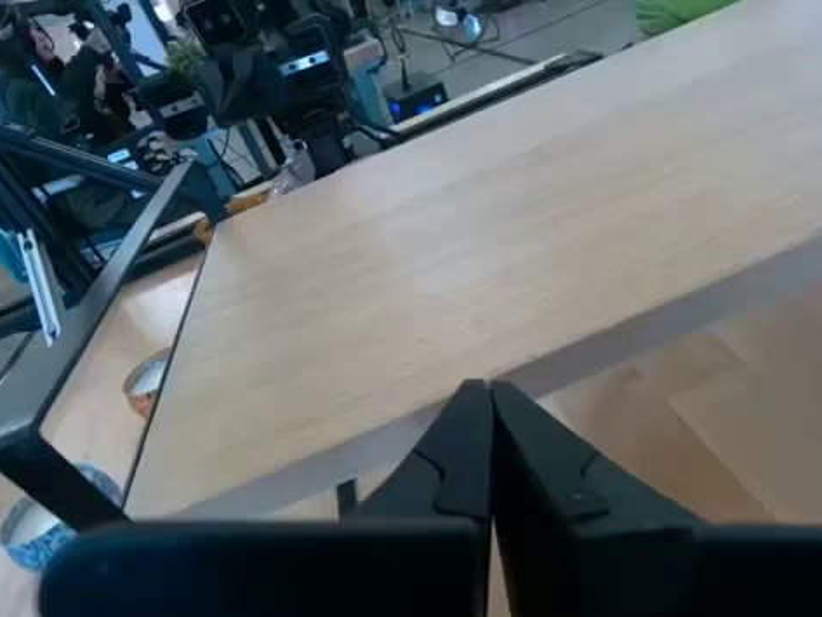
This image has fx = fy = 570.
side shift to align with the blue-patterned candle cup ... 0.24 m to the left
the blue-patterned candle cup depth estimate ... 0.32 m
vertical error from the gripper axis to the blue-patterned candle cup, wrist view ... 0.18 m down
